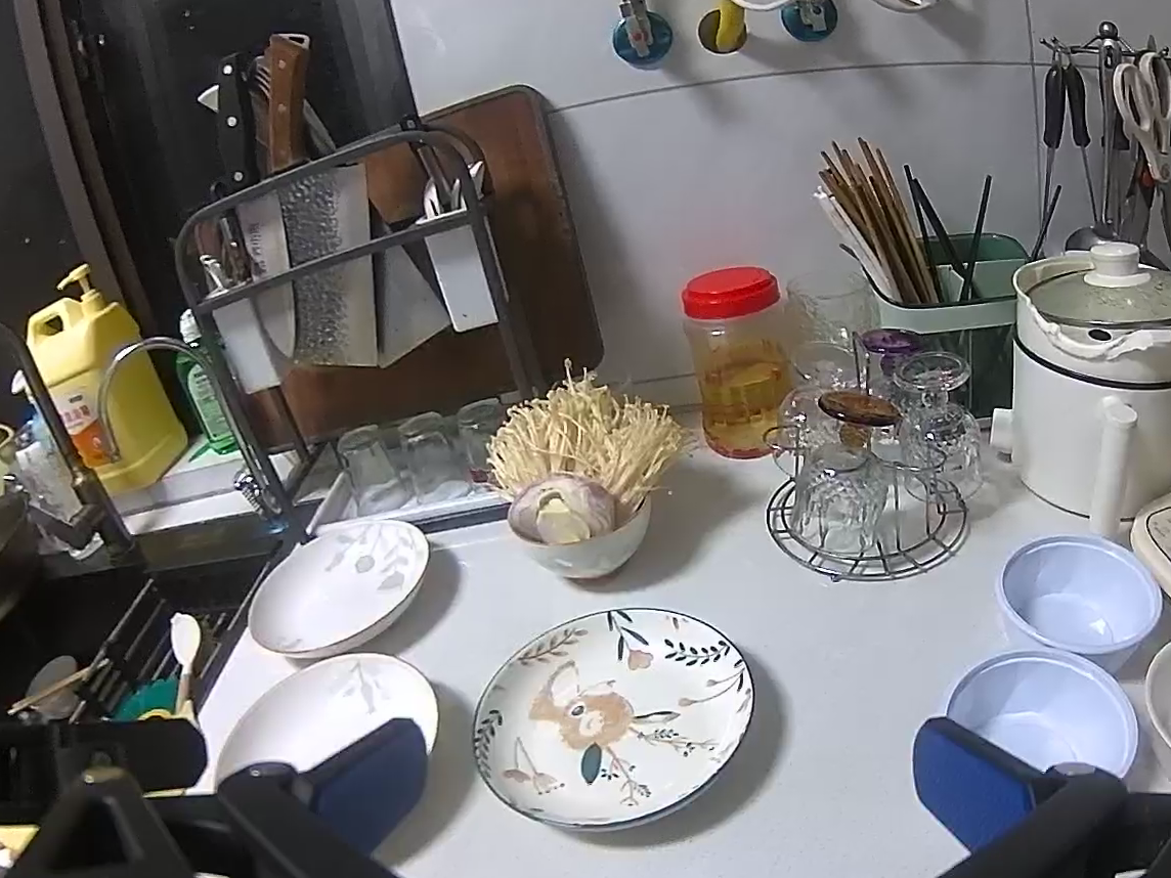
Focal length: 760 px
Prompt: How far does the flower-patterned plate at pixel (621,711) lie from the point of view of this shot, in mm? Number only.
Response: 497

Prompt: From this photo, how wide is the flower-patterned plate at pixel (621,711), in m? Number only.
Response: 0.185

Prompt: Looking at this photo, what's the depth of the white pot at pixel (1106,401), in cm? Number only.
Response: 50.1

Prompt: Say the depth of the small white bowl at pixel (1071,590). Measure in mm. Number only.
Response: 510

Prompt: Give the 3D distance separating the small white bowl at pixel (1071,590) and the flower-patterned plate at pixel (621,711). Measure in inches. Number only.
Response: 13.4

